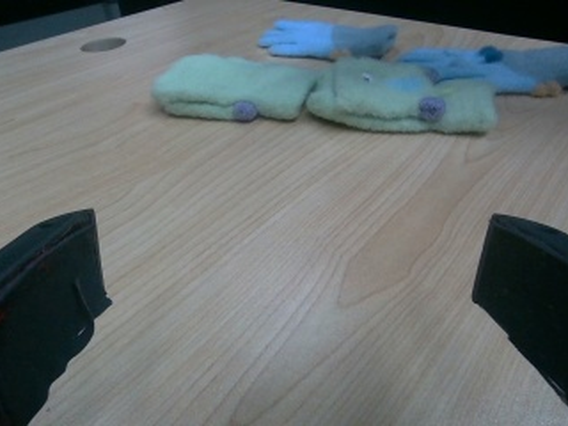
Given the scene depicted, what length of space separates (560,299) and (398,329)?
7.4 cm

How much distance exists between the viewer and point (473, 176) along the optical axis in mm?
216

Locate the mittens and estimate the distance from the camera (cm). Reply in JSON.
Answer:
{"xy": [229, 87], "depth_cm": 26.5}

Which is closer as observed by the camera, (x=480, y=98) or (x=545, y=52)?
(x=480, y=98)

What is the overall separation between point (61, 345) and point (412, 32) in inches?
17.05

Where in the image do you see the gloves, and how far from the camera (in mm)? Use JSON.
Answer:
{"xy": [323, 36], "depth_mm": 370}

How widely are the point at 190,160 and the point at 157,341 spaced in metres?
0.122

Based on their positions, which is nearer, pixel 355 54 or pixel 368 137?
pixel 368 137

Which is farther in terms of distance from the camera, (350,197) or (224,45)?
(224,45)

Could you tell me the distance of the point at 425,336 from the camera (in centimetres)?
14.2

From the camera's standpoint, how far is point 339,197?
0.663 feet

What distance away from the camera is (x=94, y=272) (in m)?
0.082

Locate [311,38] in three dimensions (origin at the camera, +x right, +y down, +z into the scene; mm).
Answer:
(26, -168, 372)

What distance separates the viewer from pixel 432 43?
14.93 inches

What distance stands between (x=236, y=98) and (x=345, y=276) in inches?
6.06

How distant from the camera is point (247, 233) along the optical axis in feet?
0.595

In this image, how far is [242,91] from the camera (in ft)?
0.864

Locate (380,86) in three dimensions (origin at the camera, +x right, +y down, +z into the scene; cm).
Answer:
(6.1, -8.1, 25.0)

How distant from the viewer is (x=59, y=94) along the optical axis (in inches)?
12.20
